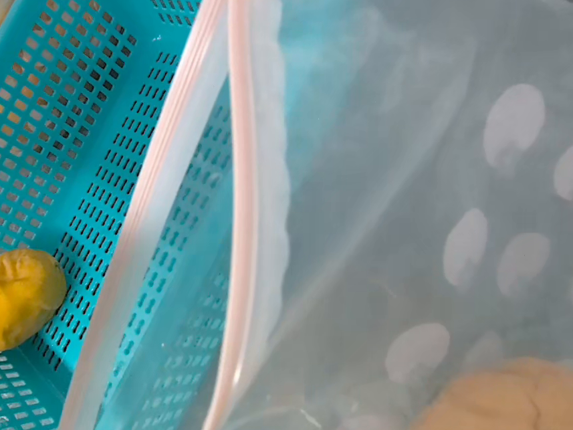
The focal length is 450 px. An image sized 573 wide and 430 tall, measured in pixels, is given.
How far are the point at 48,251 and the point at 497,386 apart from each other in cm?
32.3

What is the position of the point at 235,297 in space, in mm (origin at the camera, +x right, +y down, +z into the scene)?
(-11, 16, 90)

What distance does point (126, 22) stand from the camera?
1.180 feet

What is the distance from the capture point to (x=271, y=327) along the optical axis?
0.326 feet

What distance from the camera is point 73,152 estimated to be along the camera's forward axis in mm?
359

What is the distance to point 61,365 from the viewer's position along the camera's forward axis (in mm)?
305

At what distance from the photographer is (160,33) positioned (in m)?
0.374

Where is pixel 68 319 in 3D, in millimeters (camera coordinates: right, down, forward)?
(-169, 76, 317)

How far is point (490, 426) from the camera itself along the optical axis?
0.181m

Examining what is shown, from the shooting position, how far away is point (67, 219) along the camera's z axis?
13.93 inches

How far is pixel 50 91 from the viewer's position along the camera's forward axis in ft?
1.093

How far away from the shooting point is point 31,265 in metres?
0.294

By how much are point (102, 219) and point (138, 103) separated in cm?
9.8

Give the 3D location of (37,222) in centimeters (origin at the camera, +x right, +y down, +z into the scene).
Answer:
(-21.4, 0.6, 34.8)
